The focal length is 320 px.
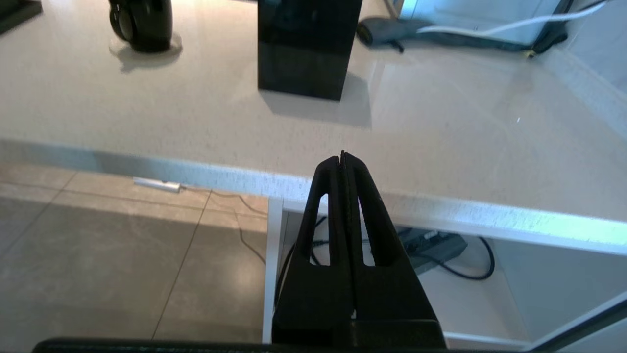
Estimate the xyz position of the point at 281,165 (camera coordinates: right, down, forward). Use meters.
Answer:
(-0.036, -0.011, 0.351)

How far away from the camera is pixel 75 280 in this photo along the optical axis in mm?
1085

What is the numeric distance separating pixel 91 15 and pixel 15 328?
40.45 inches

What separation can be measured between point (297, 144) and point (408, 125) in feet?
0.541

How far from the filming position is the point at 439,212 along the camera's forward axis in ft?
1.223

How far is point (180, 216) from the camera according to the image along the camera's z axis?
4.272 ft

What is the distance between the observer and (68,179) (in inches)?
54.13

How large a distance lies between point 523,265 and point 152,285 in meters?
1.145

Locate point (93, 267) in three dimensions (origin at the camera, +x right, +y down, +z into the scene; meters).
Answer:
(-0.793, 0.332, 1.120)

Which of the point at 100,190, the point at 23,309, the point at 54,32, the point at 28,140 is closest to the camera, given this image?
the point at 28,140

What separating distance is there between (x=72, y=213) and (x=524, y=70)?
1571mm

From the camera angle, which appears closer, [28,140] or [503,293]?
[28,140]

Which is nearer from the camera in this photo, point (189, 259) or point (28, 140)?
point (28, 140)

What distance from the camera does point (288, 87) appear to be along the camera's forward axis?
1.493 feet

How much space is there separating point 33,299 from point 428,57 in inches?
54.27

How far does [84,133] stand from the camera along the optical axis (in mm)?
348

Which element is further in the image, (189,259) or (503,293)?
(189,259)

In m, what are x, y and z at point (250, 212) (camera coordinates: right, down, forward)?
(-0.273, 0.157, 1.355)

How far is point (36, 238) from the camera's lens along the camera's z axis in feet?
3.801

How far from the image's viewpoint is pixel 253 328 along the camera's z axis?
1.056 m

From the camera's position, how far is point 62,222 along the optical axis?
48.07 inches

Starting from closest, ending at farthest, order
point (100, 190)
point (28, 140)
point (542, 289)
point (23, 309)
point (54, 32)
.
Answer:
point (28, 140), point (54, 32), point (542, 289), point (23, 309), point (100, 190)

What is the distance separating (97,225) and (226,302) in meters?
0.615
